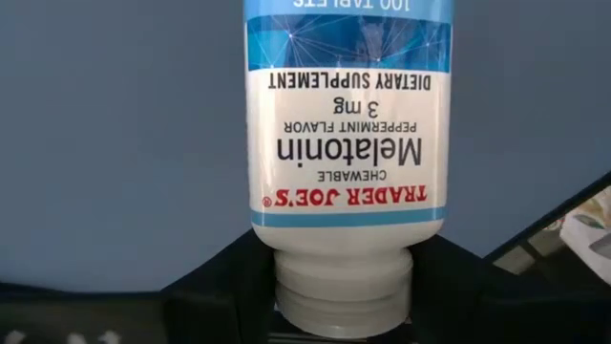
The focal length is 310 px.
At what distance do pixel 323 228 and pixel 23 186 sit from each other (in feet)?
0.585

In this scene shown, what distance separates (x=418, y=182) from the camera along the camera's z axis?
0.248ft

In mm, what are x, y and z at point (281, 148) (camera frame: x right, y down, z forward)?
(-6, -6, 72)

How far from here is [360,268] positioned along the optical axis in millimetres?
77

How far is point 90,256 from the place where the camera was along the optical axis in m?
0.209

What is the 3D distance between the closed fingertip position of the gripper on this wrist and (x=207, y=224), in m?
0.122

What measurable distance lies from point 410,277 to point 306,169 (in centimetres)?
4.2

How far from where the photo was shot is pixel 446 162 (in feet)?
0.263

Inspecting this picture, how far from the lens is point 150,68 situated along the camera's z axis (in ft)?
0.428

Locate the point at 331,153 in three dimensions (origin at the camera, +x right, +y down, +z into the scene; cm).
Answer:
(0.5, -0.5, 7.2)

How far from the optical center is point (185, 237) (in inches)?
8.26

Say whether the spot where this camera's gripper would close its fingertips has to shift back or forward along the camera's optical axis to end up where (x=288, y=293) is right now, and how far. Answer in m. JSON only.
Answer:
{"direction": "back", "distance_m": 0.028}

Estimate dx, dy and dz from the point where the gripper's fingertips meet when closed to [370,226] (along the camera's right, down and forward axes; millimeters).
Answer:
(5, -7, -36)

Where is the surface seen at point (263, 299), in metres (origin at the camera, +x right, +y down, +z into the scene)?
(-0.011, 0.032, 0.078)

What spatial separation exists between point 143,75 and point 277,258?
103 millimetres

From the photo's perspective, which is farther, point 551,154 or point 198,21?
point 551,154

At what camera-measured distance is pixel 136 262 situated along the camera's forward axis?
22.0 centimetres

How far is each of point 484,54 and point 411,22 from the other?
103 mm

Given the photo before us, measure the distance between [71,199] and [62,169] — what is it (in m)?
0.023

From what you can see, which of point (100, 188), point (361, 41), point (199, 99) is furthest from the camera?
point (100, 188)

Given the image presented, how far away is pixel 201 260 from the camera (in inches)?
9.08

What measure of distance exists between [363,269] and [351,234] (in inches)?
0.41

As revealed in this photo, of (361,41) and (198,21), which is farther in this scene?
(198,21)

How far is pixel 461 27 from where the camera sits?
137 millimetres

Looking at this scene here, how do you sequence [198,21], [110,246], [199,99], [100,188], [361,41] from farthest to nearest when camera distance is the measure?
1. [110,246]
2. [100,188]
3. [199,99]
4. [198,21]
5. [361,41]

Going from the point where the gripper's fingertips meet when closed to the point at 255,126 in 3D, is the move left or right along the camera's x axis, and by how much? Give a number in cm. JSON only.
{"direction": "left", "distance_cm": 2.3}

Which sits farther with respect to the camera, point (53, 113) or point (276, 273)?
point (53, 113)
